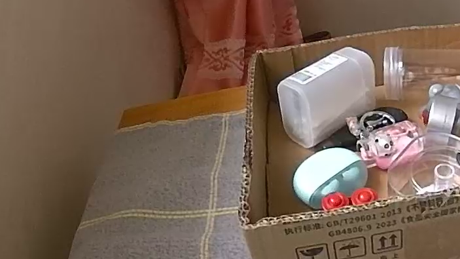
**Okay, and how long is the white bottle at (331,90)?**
About 9.4 cm.

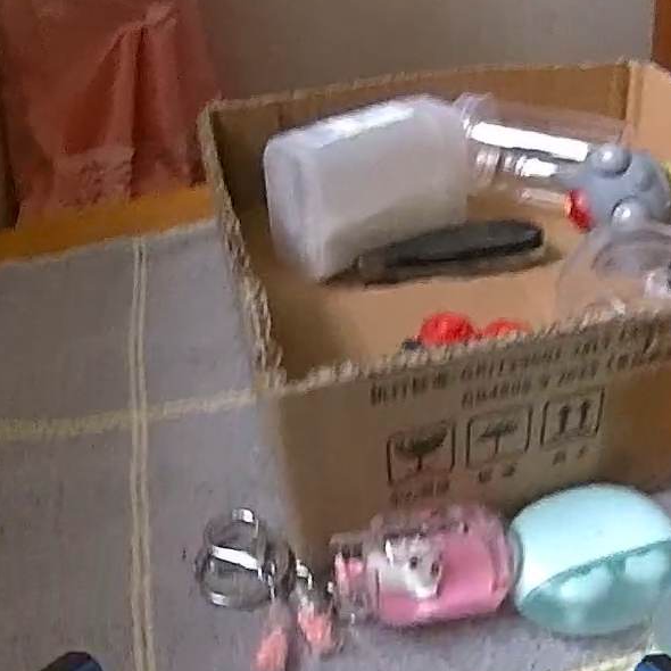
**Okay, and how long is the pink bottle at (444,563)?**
About 5.3 cm.

